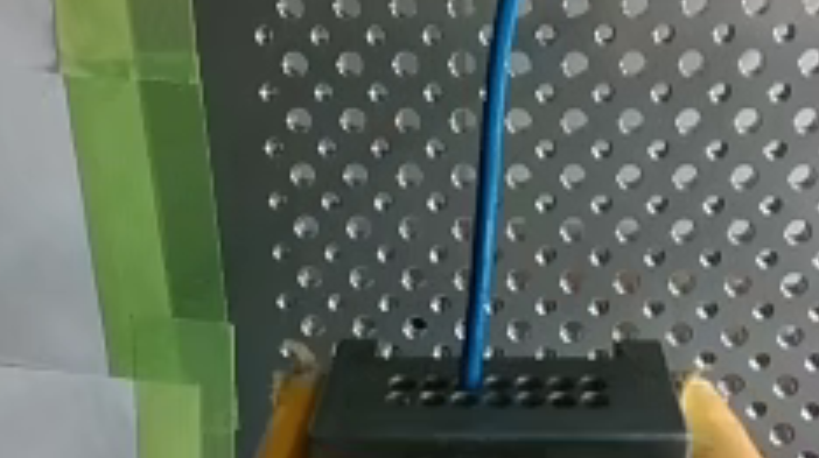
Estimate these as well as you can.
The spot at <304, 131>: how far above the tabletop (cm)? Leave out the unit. 0.0
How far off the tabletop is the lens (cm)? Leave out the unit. 37.3
